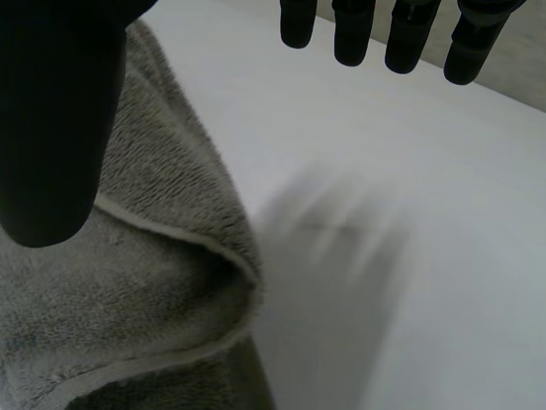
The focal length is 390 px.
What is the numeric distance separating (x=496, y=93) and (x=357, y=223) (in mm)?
480

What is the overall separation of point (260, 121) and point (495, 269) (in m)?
0.211

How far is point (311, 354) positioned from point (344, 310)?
0.109 ft

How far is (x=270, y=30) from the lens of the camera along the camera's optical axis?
0.549 metres

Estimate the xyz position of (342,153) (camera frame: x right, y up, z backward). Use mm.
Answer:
(59, 44, -327)

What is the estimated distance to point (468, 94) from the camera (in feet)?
1.800

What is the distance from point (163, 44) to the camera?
0.416 meters

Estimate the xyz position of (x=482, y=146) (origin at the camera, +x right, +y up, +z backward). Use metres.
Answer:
(0.223, 0.063, -0.409)

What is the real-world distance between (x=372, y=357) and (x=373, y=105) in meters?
0.305

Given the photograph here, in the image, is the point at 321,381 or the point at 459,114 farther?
the point at 459,114

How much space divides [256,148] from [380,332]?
6.53 inches

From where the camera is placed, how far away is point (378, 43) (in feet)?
2.130

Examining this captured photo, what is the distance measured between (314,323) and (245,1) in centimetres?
60.6

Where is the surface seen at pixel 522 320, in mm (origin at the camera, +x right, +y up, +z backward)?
(147, -68, -226)

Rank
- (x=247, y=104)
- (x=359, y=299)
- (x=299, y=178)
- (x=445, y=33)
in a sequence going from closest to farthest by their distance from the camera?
(x=359, y=299) < (x=299, y=178) < (x=247, y=104) < (x=445, y=33)

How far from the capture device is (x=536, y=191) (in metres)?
0.357

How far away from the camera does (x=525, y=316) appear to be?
0.228 m

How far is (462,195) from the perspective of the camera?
0.319 metres

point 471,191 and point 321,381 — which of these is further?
point 471,191

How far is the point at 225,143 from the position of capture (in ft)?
0.975

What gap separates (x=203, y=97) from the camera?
1.132ft

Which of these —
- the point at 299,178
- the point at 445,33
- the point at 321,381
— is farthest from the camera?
the point at 445,33

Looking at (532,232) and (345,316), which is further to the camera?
(532,232)
